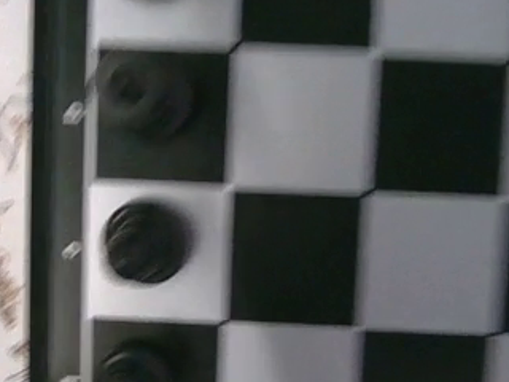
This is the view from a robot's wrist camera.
What's the actual width across the tiny black pawn at (145,237), in millimeters? 19 mm
Find the distance between the tiny black pawn at (145,237) and the camera. [millimeters] 151 mm
